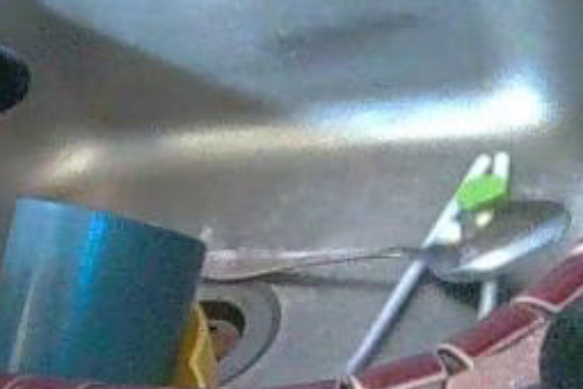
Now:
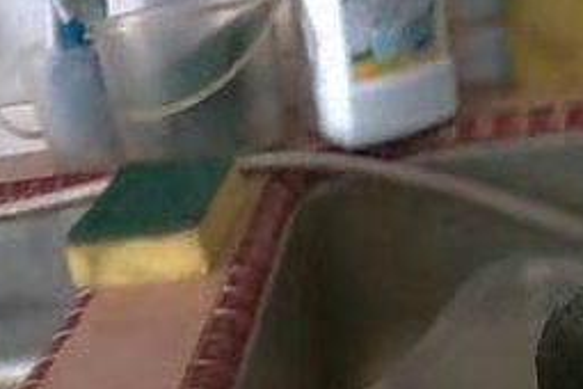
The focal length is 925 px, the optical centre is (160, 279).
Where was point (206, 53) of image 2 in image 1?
out of view
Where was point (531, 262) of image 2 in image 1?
out of view
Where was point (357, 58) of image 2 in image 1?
out of view
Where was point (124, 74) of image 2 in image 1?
out of view
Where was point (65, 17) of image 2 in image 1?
out of view
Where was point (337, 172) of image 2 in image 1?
out of view
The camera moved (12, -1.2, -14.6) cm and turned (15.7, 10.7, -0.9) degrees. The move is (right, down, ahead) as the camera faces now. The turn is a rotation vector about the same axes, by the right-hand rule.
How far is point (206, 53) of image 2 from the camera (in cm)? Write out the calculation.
In image 1: out of view, so can't triangulate
Depth by eye ≈ 49.5 cm
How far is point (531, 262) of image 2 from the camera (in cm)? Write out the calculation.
In image 1: out of view, so can't triangulate
Depth by eye ≈ 45.8 cm
